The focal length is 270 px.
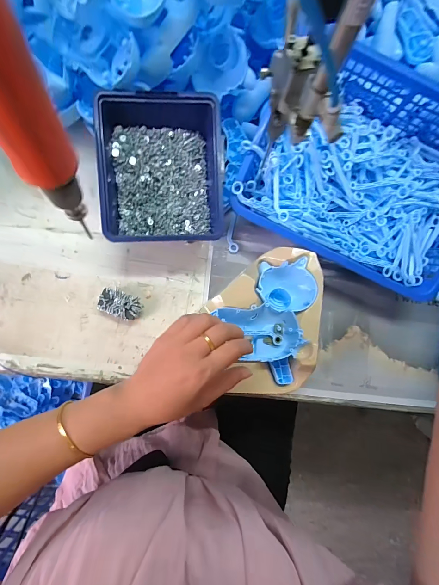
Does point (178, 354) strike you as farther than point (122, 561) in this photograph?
Yes

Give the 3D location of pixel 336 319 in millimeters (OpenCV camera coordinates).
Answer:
(167, 46, 398)

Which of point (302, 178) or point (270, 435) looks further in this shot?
point (270, 435)

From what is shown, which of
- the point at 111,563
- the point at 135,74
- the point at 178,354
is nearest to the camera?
the point at 111,563

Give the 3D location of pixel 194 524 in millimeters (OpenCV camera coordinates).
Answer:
(-21, 193, 195)

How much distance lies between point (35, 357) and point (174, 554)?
287 millimetres

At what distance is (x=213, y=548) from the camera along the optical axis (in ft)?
0.57

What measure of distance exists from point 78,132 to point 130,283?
0.720 ft

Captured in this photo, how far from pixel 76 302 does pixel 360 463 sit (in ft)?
3.91

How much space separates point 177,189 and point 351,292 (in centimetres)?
28.3

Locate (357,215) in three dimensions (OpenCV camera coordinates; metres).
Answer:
(0.187, -0.096, 0.406)

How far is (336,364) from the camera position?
1.267 ft

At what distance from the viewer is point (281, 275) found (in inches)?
14.23

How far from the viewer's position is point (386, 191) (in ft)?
1.30

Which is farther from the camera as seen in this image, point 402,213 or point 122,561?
point 402,213

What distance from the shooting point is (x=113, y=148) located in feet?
1.19

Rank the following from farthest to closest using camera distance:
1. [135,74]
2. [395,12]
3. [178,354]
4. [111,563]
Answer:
[395,12]
[135,74]
[178,354]
[111,563]

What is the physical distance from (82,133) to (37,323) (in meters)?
0.27

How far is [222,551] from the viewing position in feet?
0.56

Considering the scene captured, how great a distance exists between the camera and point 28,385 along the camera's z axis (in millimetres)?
837

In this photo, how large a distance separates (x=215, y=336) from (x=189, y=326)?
0.091 ft

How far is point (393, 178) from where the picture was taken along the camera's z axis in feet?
1.29

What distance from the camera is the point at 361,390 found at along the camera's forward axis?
37.8 cm
